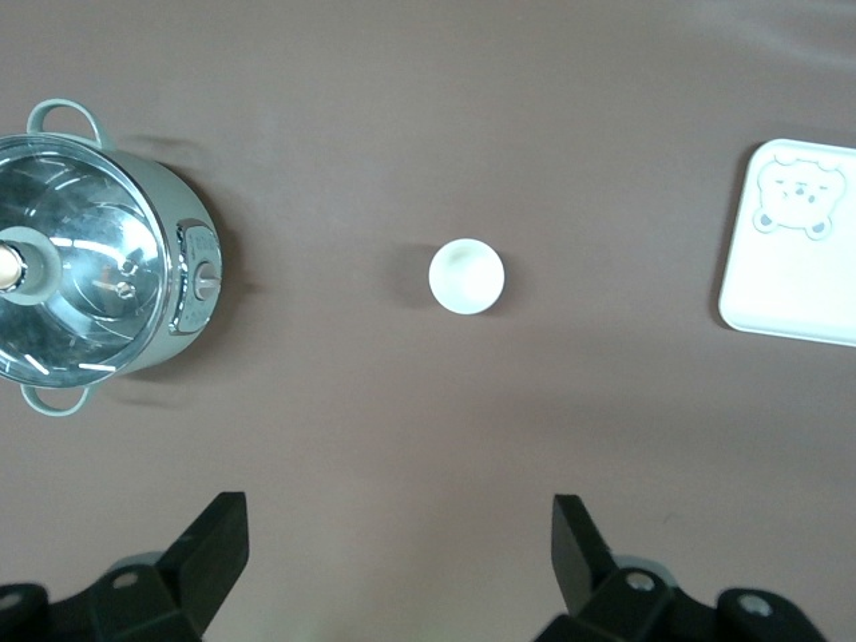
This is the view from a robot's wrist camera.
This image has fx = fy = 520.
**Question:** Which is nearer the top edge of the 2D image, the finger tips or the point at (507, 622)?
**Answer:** the finger tips

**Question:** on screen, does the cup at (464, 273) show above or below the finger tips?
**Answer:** above

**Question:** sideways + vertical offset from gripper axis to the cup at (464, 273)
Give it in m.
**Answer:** 0.044 m to the right and 0.084 m up

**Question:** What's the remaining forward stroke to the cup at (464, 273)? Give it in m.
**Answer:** 0.395 m

